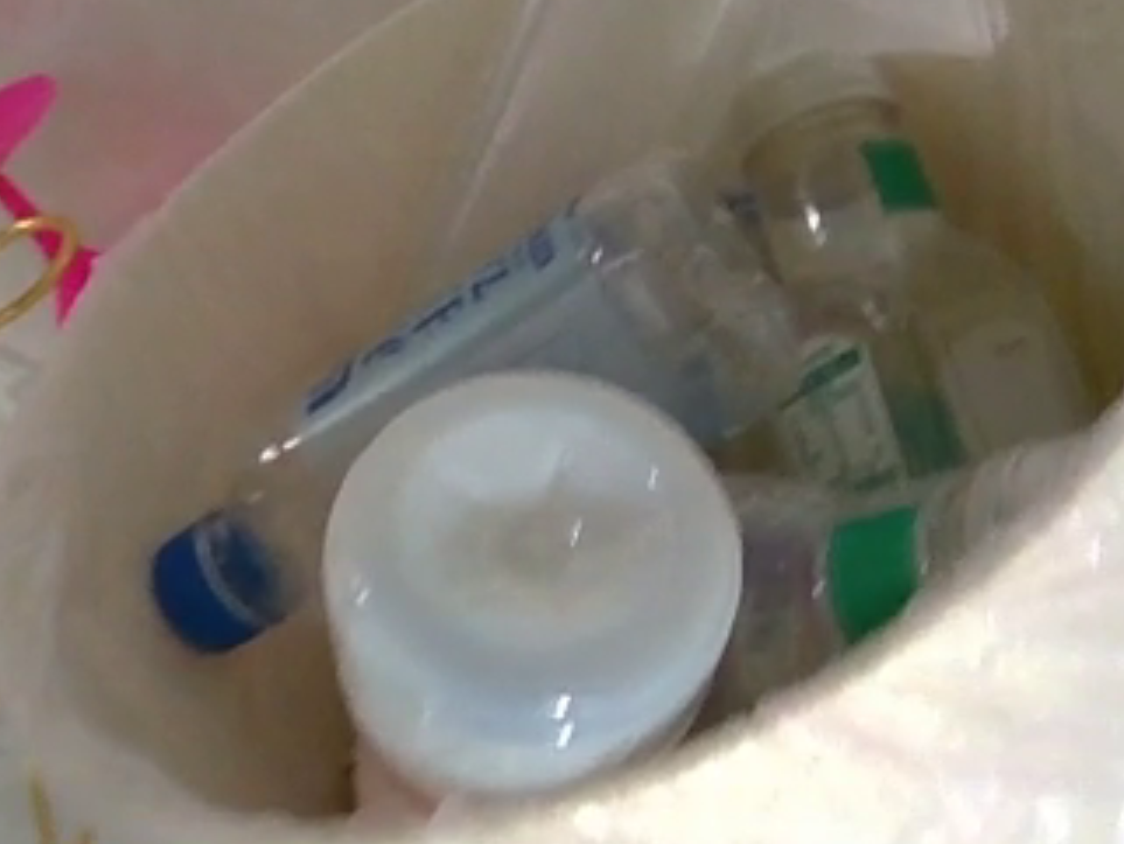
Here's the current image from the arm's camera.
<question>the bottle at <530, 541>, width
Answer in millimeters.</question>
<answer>Roughly 54 mm.</answer>
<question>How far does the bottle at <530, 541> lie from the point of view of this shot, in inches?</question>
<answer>Roughly 7.1 in.</answer>
